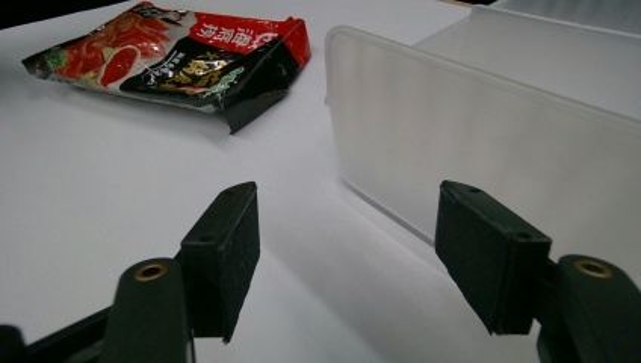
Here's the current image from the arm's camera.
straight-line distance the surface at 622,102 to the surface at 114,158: 0.325 m
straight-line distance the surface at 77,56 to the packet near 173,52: 0.077 m
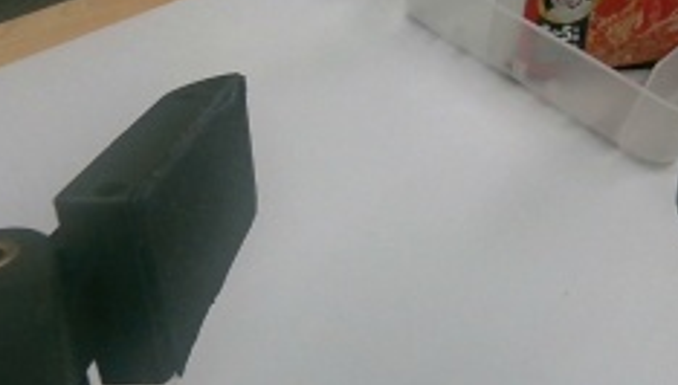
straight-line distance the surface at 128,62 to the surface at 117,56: 0.010 m
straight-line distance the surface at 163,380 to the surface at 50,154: 0.300 m
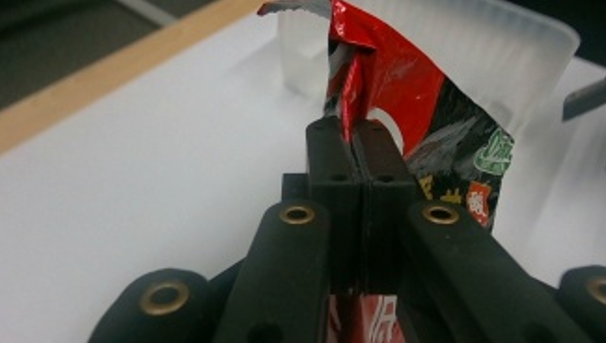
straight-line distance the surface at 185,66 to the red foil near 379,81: 0.348 m
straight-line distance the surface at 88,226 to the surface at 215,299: 0.277 m
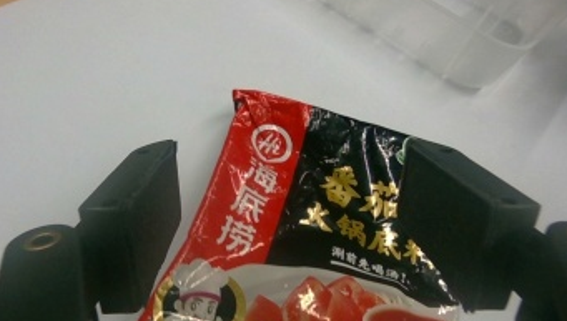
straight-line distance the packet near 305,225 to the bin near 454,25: 0.190 m
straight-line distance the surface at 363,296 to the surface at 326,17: 0.254 m
